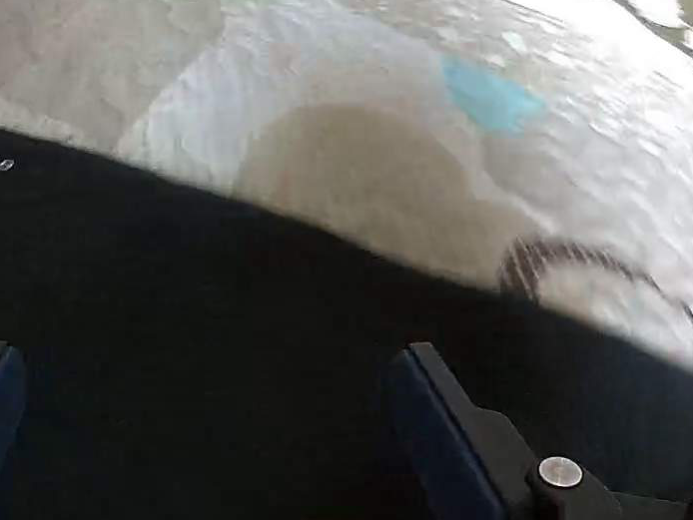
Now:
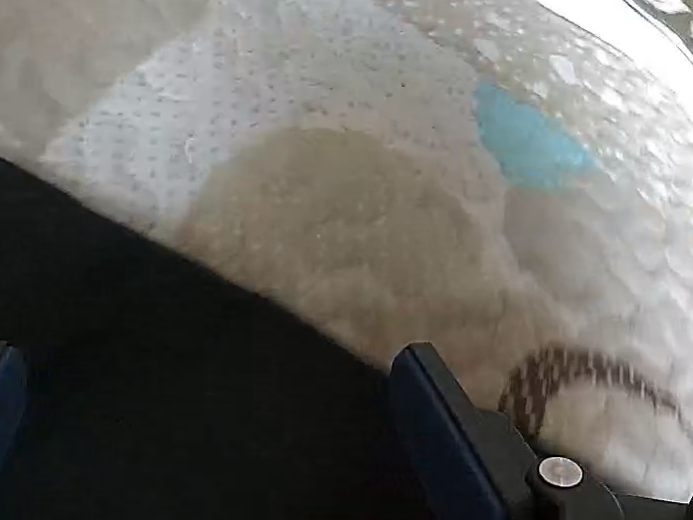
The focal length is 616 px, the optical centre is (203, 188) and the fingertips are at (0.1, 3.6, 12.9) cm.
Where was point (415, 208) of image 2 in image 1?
[410, 153]
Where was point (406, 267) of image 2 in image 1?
[409, 194]
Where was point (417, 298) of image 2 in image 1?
[421, 215]
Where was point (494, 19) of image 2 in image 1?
[453, 11]
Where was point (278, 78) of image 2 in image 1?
[287, 73]
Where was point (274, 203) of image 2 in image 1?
[300, 160]
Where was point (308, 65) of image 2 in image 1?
[308, 62]
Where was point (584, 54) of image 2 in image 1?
[532, 28]
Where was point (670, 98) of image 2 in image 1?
[613, 52]
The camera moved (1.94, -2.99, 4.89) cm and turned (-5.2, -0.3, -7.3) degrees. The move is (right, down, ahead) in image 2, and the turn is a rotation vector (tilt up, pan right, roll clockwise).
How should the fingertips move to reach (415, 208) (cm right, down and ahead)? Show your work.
Match in image 1: (410, 153)
Lens distortion: small
With the camera's turn undone = (410, 153) rotated by (5.2, 0.3, 7.3) degrees = (422, 124)
Parallax in y = 124 - 208 = -84 px
Pixels from centre = 124 - 188 = -64 px
Depth = (focal length * move down - pixels from centre * move ahead) / parallax = (616 * (-2.99) - (-64) * 4.89) / (-84) = (-1841.84 - (-312.96)) / (-84) = -1528.88 / (-84) = 18.2 cm
Right of the camera ~ 6.6 cm
Down from the camera ~ 0.6 cm
Offset = (right, down, depth) - fingertips = (6.6, 0.6, 18.2) - (0.1, 3.6, 12.9) = (6.5, -3.0, 5.3) cm
Between the fingers? no
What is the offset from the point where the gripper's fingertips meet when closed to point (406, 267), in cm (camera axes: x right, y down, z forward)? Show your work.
Match in image 1: (409, 194)
Lens distortion: small
With the camera's turn undone = (409, 194) rotated by (5.2, 0.3, 7.3) degrees = (414, 165)
Parallax in y = 165 - 267 = -102 px
Pixels from centre = 165 - 188 = -23 px
Depth = (focal length * move down - pixels from centre * move ahead) / parallax = (616 * (-2.99) - (-23) * 4.89) / (-102) = (-1841.84 - (-112.47)) / (-102) = -1729.37 / (-102) = 17.0 cm
Right of the camera ~ 5.9 cm
Down from the camera ~ 2.3 cm
Offset = (right, down, depth) - fingertips = (5.9, 2.3, 17.0) - (0.1, 3.6, 12.9) = (5.8, -1.3, 4.1) cm
Between the fingers? no
